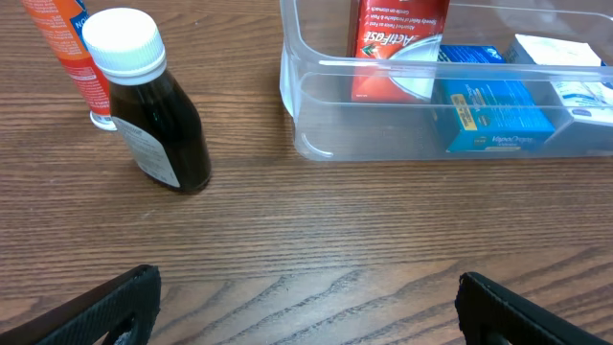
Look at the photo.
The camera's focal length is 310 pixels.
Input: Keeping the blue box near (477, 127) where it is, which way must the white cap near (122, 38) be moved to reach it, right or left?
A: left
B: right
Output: B
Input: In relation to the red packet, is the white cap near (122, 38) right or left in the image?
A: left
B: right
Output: A
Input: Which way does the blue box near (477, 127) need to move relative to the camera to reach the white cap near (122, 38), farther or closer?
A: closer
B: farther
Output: A
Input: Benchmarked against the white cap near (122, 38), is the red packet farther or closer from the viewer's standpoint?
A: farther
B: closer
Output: A
